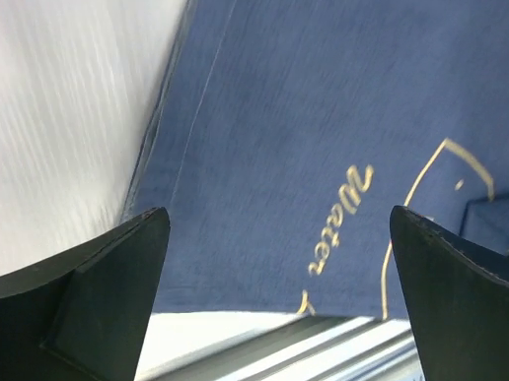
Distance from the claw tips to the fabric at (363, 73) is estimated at 14.2 centimetres.
